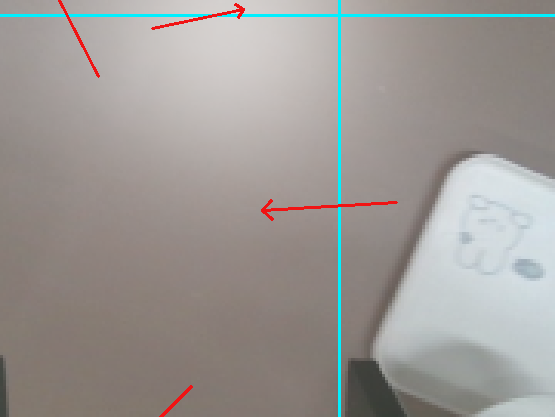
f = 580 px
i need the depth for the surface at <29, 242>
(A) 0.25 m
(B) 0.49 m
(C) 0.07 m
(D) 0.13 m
B
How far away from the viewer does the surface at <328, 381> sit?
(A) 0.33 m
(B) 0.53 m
B
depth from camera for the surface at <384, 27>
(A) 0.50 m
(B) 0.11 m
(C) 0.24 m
A
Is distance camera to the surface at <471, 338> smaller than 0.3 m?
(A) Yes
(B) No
B
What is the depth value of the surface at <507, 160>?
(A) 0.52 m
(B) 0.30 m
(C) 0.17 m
A
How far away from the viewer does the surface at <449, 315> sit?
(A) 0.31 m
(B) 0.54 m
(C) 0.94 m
B
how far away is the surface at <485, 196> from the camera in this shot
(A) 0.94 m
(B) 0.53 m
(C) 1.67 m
B
